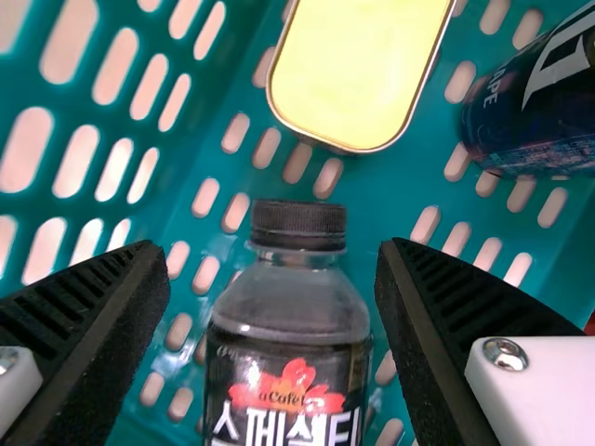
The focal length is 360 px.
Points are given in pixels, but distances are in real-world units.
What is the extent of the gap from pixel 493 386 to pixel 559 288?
154 millimetres

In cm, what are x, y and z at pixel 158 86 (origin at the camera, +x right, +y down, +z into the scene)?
(-5.3, -5.0, 13.8)

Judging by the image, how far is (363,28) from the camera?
0.134 metres

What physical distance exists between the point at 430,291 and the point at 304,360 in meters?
0.051

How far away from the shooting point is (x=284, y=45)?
0.135 meters

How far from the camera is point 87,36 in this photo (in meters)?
0.103

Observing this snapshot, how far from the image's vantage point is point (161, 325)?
0.645ft

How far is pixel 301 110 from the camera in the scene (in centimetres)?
13.6

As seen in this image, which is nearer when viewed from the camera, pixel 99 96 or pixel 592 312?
pixel 99 96

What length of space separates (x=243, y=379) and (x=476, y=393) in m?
0.081

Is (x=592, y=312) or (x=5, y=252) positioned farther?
(x=592, y=312)

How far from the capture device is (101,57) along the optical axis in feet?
0.360

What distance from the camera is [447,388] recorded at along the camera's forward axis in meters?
0.066

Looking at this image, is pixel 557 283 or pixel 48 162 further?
pixel 557 283

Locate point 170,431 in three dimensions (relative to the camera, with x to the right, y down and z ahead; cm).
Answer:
(-7.1, 12.1, 20.2)

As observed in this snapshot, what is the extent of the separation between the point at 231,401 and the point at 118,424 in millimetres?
112

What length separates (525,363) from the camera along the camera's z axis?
2.46 inches
